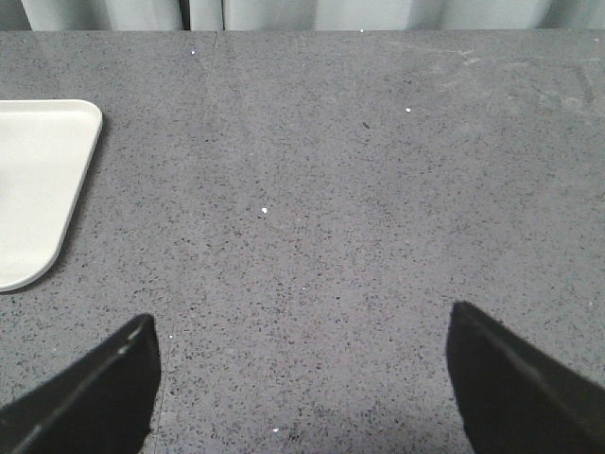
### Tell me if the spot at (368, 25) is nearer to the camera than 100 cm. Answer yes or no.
Yes.

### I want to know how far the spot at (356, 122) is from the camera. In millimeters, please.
Around 478 mm.

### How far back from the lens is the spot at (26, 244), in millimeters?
Around 369 mm.

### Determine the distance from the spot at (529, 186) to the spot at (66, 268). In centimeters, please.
Around 39.6 cm.

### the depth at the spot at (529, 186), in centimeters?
Around 42.1 cm.

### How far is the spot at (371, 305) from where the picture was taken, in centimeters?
Around 34.0 cm.

